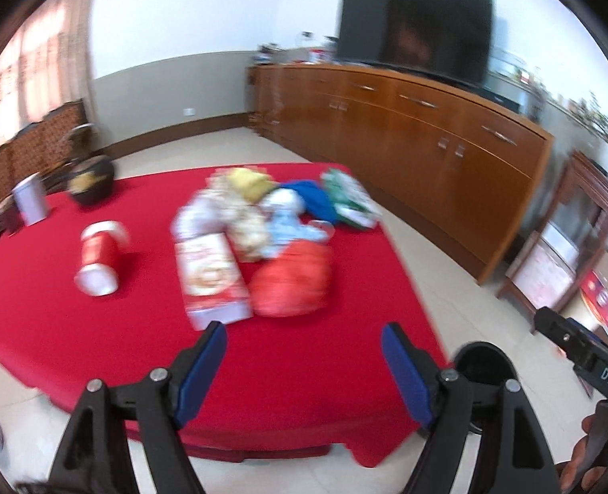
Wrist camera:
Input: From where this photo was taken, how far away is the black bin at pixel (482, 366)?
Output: 45.9 centimetres.
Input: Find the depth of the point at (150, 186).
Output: 46.5 centimetres.
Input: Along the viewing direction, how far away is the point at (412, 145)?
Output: 102.4 centimetres.
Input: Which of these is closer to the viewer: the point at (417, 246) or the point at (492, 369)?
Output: The point at (492, 369).
